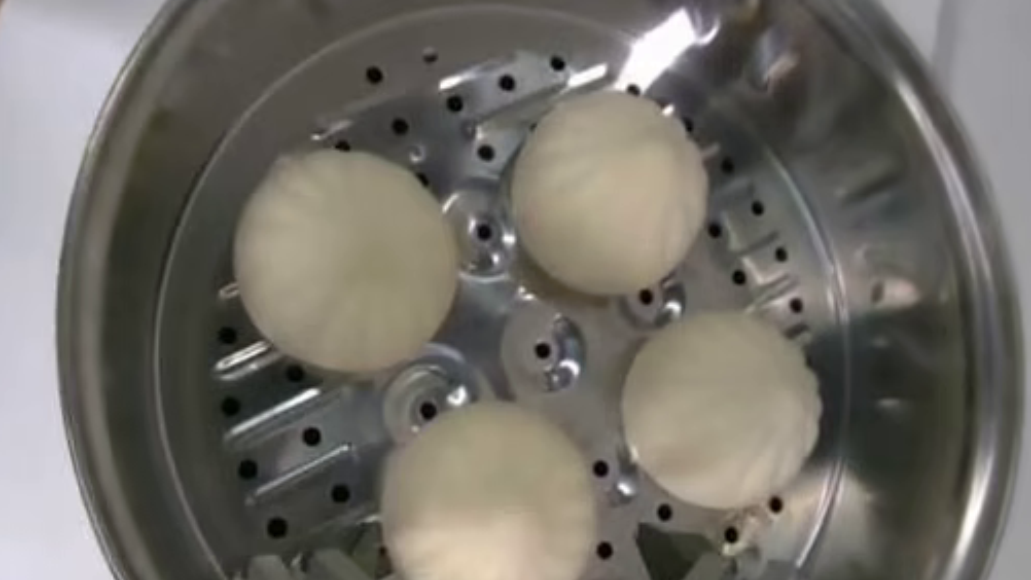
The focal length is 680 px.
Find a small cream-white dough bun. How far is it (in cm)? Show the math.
Pixel: (344, 247)
Edges: (235, 261), (455, 261)
Span in pixels = 455 - 235 = 220 px
Real span ≈ 7.0 cm
Distance from the camera = focal length × real span / span in pixels = 680 × 7.0 / 220 = 21.6 cm
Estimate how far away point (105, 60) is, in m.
0.382
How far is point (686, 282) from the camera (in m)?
0.277
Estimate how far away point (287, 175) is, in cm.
21.2
